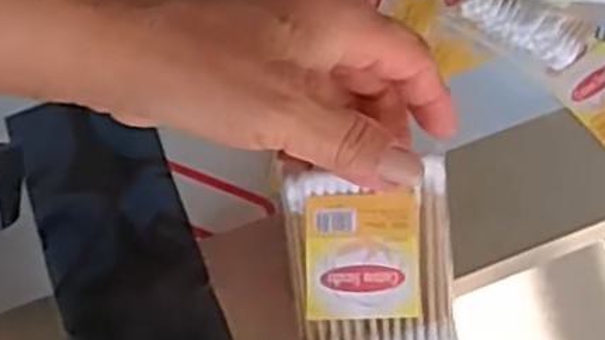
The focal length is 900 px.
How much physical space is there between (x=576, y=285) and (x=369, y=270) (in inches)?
22.89

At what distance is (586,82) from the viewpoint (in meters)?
0.410

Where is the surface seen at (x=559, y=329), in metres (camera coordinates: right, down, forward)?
(0.241, 0.150, 0.828)

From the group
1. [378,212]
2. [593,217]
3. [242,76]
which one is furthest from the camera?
[593,217]

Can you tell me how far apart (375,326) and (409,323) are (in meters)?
0.012

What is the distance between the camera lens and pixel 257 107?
0.280 metres

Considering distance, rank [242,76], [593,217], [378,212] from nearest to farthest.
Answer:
[242,76]
[378,212]
[593,217]

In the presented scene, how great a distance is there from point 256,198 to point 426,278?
0.338 feet

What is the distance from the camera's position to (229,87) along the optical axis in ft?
0.916

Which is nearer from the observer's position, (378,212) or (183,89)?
(183,89)

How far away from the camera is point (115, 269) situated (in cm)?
38.4

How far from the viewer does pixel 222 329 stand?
0.372m

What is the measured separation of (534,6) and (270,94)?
0.179m

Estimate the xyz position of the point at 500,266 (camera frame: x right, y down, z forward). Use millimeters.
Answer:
(85, 41, 379)

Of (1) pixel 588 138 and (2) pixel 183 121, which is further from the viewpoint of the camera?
(1) pixel 588 138

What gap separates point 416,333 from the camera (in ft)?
1.028

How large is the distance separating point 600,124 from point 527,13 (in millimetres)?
61

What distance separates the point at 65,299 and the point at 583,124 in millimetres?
239

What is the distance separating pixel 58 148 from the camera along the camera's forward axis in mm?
399

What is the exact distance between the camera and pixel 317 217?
0.319m

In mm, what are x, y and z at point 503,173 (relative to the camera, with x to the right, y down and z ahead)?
(90, 2, 397)

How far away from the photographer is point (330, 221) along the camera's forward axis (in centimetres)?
31.9
